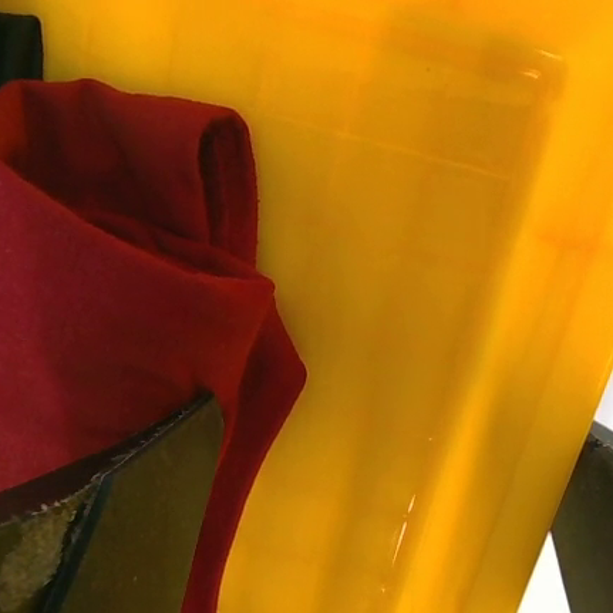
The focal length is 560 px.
To get the fabric at pixel <104, 296> centred in the shot as soon as possible, should the camera turn right or left? Answer: left
If I poke the fabric at pixel <104, 296> on its right side, will it slide toward the centre of the photo? Answer: no
